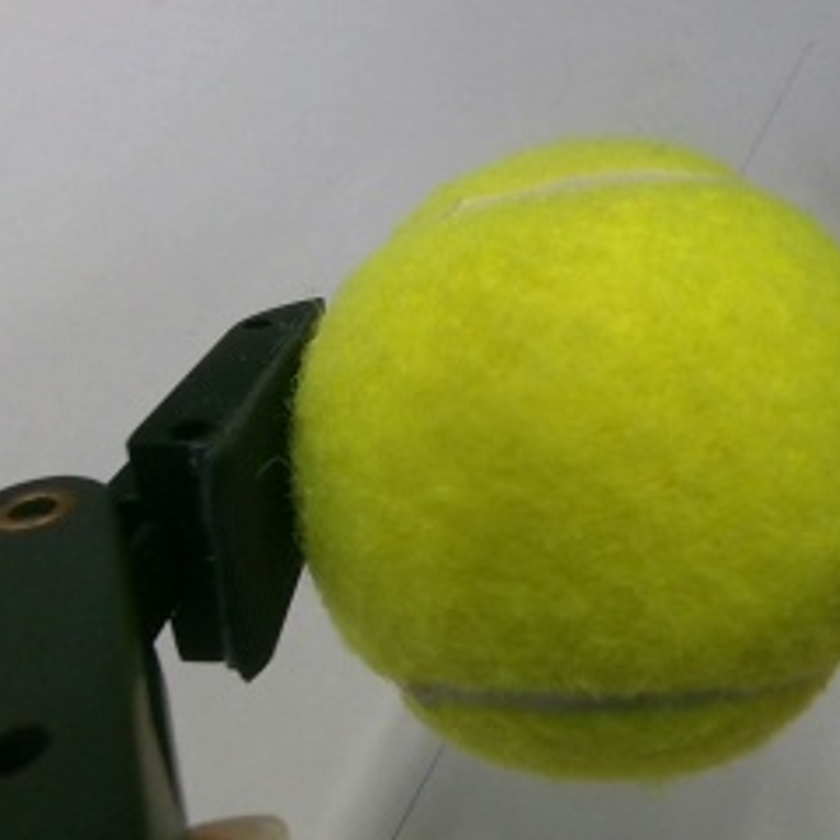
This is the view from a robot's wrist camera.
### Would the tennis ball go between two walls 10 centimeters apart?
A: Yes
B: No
A: Yes

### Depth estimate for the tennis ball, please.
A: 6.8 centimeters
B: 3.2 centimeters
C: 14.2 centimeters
A: 6.8 centimeters

